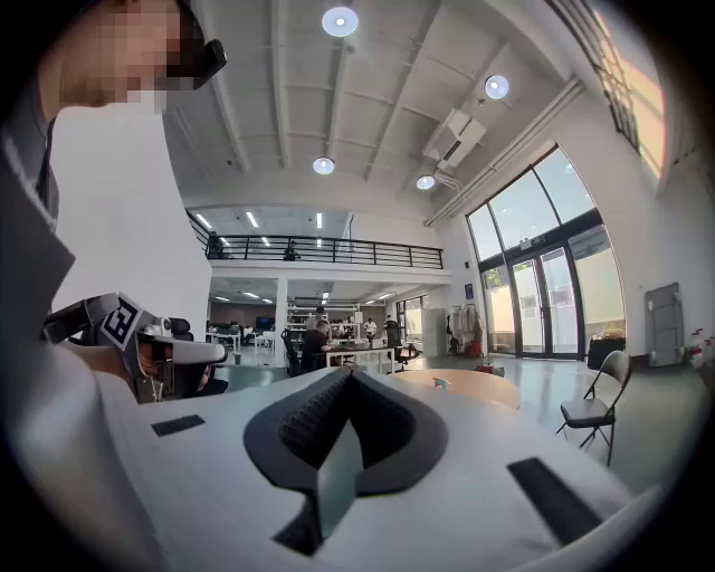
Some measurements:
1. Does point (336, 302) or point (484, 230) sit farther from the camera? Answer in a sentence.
I think point (336, 302).
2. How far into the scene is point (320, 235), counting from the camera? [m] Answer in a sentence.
It's about 7.60 metres away.
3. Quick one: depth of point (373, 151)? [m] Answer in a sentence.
The depth is 4.17 metres.
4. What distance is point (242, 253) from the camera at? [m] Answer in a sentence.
I'd say 4.13 metres.
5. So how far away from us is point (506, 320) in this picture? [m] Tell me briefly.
Approximately 3.34 metres.
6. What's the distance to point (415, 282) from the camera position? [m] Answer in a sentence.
The depth is 4.77 metres.
